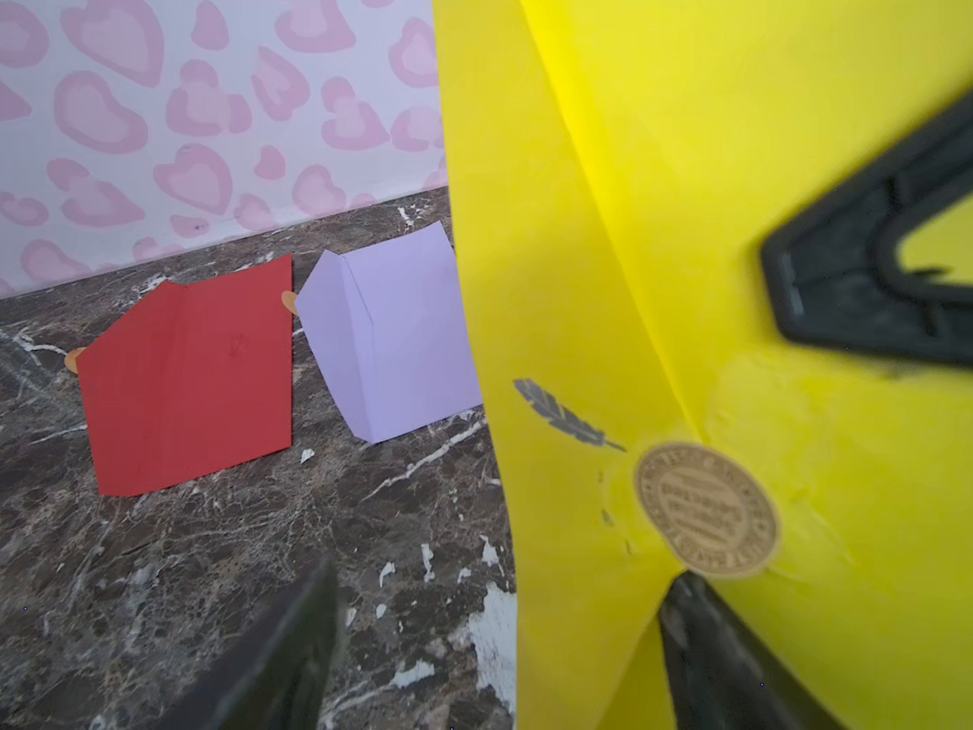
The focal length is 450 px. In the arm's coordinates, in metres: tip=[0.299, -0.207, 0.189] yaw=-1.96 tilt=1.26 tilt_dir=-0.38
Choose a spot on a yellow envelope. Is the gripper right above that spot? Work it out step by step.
Yellow envelope: pixel (680, 72)
Going straight down, the gripper lands at: (508, 713)
Error right in the image ≈ 0.032 m
Error up in the image ≈ 0.045 m
Image right, in the arm's axes = (cos(yaw), sin(yaw)) = (cos(-1.96), sin(-1.96)) = (-0.379, -0.925)
Image up, in the arm's axes = (-sin(yaw), cos(yaw)) = (0.925, -0.379)
Move = error right × image right + error up × image up = 0.032 × (-0.379, -0.925) + 0.045 × (0.925, -0.379) = (0.029, -0.047) m
New position = tip + move = (0.299, -0.207) + (0.029, -0.047) = (0.328, -0.254) m
Distance to move = √(0.029² + (-0.047)²) = 0.055 m
Lined up (within 0.02 m)? 0.055 ≥ 0.02, so no
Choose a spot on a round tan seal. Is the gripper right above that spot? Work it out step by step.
Round tan seal: pixel (725, 518)
Going straight down, the gripper lands at: (508, 713)
Error right in the image ≈ 0.042 m
Error up in the image ≈ 0.001 m
Image right, in the arm's axes = (cos(yaw), sin(yaw)) = (cos(-1.96), sin(-1.96)) = (-0.379, -0.925)
Image up, in the arm's axes = (-sin(yaw), cos(yaw)) = (0.925, -0.379)
Move = error right × image right + error up × image up = 0.042 × (-0.379, -0.925) + 0.001 × (0.925, -0.379) = (-0.015, -0.039) m
New position = tip + move = (0.299, -0.207) + (-0.015, -0.039) = (0.284, -0.246) m
Distance to move = √((-0.015)² + (-0.039)²) = 0.042 m
Lined up (within 0.02 m)? 0.042 ≥ 0.02, so no
